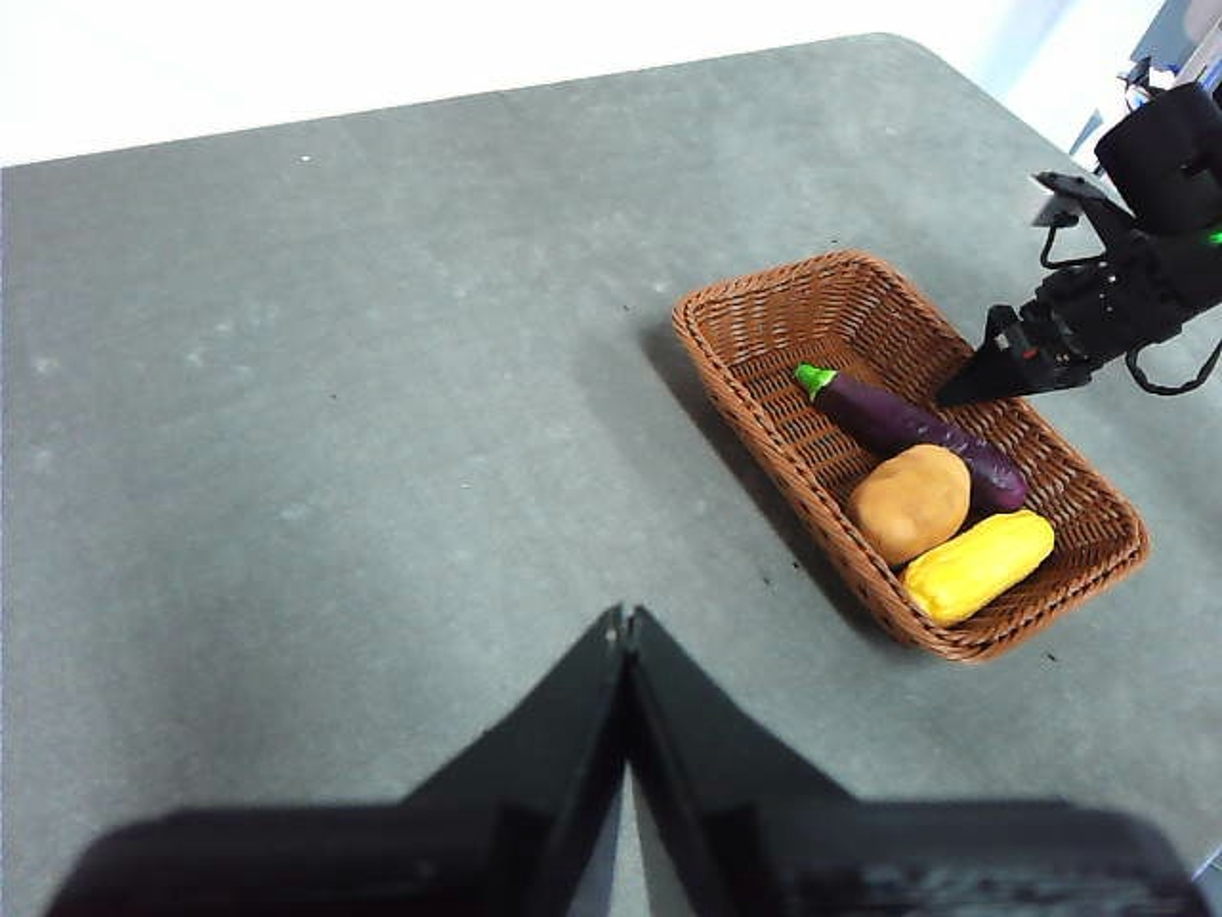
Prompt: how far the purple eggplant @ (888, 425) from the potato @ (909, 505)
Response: Approximately 8.7 cm.

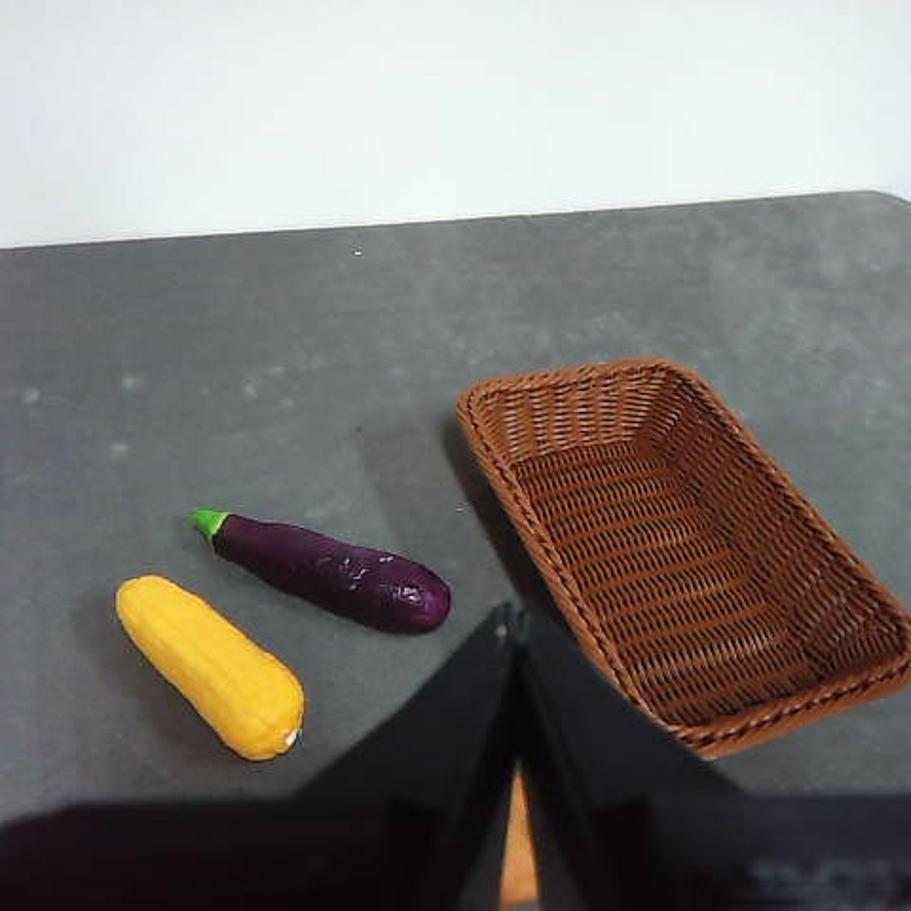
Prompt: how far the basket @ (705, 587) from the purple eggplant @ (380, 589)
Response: Approximately 21.6 cm.

